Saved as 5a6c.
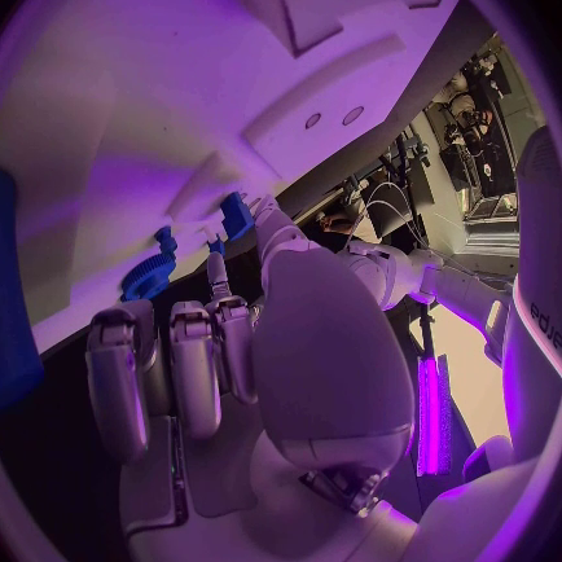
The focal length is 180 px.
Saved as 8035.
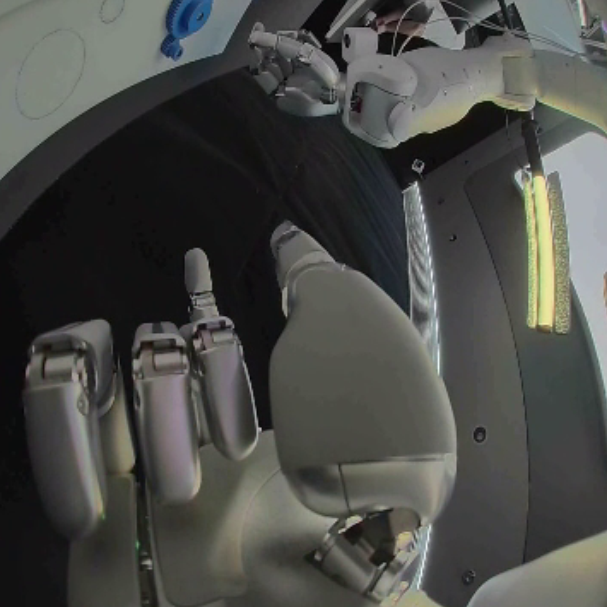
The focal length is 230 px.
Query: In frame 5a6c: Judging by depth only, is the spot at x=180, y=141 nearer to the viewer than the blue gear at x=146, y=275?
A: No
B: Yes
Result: B
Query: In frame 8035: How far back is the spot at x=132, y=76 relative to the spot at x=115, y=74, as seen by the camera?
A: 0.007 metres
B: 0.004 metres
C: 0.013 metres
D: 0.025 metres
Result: D
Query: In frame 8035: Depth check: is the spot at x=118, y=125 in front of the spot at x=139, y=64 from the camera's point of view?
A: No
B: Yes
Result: A
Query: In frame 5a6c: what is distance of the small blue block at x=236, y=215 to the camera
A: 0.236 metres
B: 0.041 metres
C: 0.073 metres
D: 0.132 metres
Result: D
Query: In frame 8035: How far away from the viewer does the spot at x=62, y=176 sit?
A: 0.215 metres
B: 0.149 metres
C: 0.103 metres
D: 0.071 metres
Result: B
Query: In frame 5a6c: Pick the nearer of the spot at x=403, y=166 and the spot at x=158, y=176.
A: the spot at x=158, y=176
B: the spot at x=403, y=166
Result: A
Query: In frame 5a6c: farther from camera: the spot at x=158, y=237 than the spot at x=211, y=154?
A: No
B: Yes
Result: B
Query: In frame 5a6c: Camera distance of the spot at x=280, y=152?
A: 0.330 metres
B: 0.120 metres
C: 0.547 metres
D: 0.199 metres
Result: B
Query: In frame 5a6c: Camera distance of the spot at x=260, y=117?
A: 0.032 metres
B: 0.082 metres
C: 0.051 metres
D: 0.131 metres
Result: B
